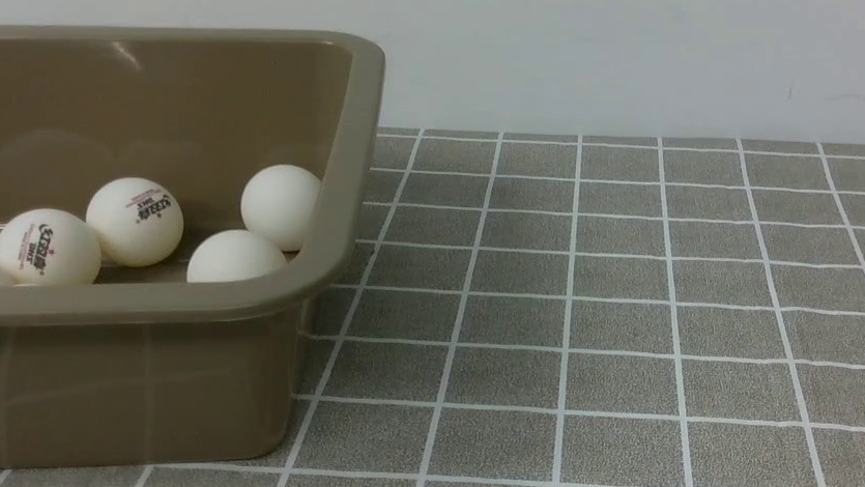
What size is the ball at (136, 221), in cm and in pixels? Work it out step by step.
Actual span ≈ 4.1 cm
Opposite edges: (114, 181), (159, 261)
Span in the image = sqrt((159 - 114)^2 + (261 - 181)^2) = 92 px
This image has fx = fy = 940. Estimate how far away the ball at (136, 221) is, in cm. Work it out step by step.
Distance = focal length * actual span / span in the image = 940 * 4.1 / 92 = 41.9 cm
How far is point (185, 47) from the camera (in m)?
0.430
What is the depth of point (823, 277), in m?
0.455
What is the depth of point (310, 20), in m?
0.537
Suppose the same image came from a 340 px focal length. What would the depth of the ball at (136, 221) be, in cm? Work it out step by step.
Distance = focal length * actual span / span in the image = 340 * 4.1 / 92 = 15.2 cm
